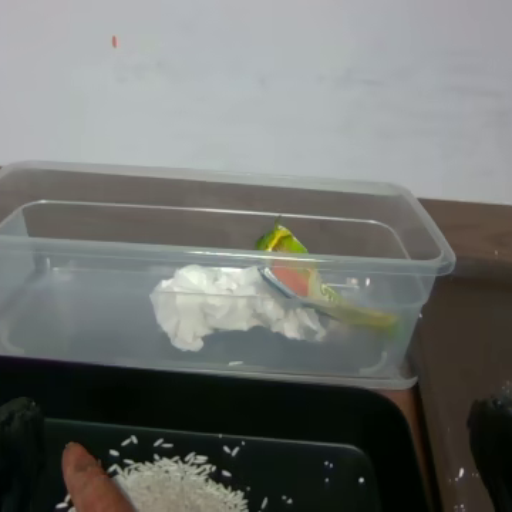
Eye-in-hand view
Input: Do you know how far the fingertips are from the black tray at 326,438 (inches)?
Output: The black tray at 326,438 is 8.0 in away.
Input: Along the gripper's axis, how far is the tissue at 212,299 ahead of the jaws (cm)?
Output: 18.4 cm ahead.
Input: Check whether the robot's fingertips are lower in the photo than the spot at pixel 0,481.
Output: No.
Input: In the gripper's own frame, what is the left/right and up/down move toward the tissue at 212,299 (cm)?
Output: Shift 2.7 cm left and 8.3 cm down.
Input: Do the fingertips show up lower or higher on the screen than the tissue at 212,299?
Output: The fingertips are lower in the 2D image.
